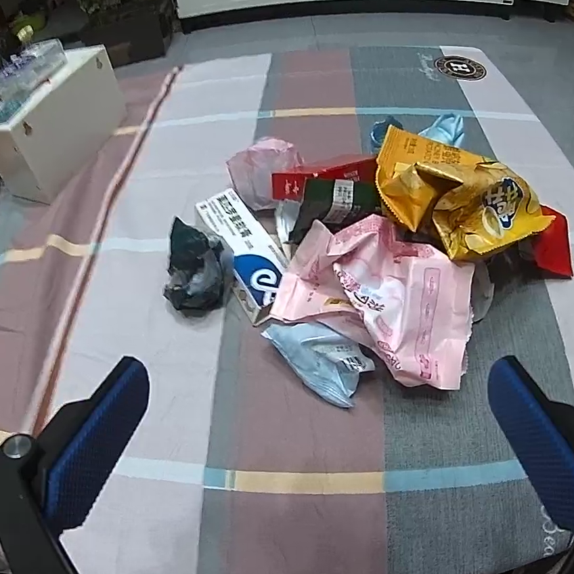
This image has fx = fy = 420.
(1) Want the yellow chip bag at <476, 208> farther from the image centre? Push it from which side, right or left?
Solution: Left
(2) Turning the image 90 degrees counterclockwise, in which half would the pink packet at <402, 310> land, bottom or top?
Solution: Top
